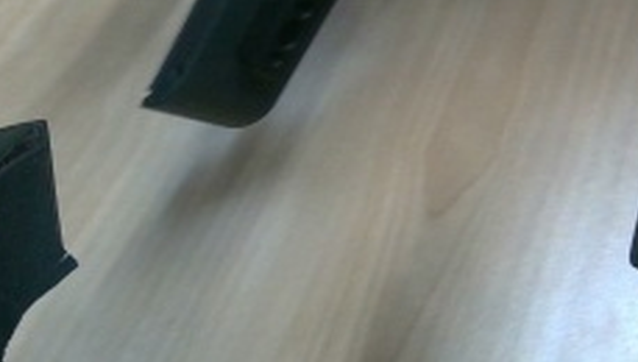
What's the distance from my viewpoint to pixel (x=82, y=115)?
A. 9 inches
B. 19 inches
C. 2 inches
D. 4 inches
A
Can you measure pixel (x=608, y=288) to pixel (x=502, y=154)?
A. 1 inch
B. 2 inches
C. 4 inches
B
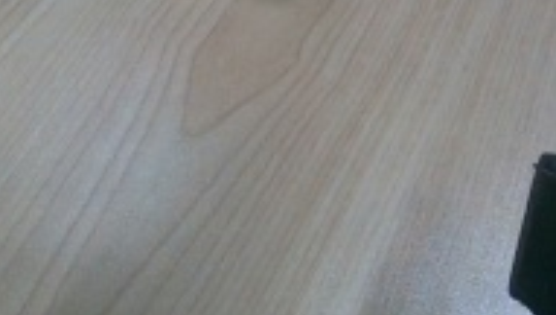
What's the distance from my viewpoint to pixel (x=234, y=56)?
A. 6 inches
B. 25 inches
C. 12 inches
A
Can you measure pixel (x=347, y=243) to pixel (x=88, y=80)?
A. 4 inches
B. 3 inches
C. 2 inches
B
